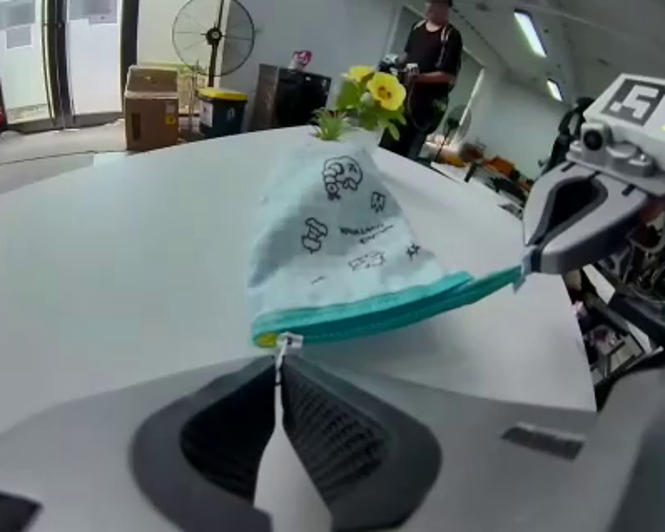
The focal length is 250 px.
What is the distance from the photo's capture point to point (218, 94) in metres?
1.689

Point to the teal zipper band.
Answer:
(410, 305)

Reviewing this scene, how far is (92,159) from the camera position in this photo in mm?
1327

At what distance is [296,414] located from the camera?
9.8cm

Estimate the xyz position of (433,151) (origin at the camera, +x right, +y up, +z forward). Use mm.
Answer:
(2042, 2155, 4597)

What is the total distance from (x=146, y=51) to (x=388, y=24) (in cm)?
305.7

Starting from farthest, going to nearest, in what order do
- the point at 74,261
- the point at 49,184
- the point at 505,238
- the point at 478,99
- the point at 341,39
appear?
1. the point at 478,99
2. the point at 341,39
3. the point at 505,238
4. the point at 49,184
5. the point at 74,261

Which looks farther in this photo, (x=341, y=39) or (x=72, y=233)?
(x=341, y=39)

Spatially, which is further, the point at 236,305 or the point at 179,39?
the point at 179,39

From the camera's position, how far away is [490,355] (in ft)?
0.619

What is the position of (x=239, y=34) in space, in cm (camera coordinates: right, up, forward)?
(-80.0, 228.0, 174.5)

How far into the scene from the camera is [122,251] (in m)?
0.143

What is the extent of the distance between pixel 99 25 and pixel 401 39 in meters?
3.841

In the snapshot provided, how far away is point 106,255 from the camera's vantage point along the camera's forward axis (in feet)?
0.441

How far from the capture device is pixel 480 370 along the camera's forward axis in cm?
17.5

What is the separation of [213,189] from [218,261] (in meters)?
0.109

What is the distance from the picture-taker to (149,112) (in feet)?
4.902

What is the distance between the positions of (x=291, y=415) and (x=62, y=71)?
3.353 metres
